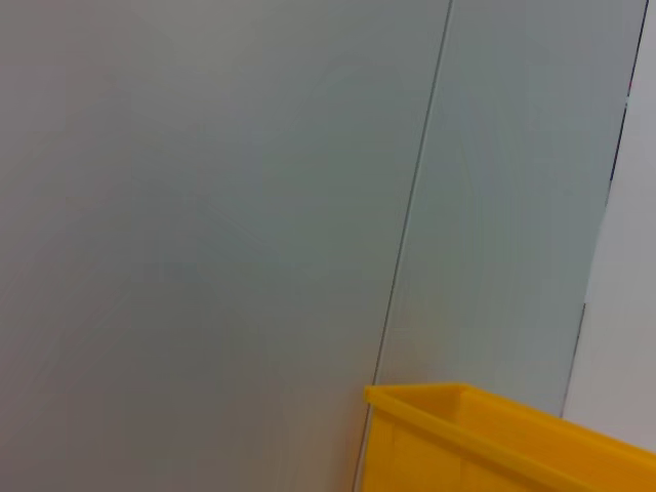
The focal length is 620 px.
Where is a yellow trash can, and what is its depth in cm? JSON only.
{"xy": [482, 441], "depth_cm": 41.6}
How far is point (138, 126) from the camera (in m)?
0.348
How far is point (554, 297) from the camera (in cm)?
74.5
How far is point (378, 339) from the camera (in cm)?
52.5
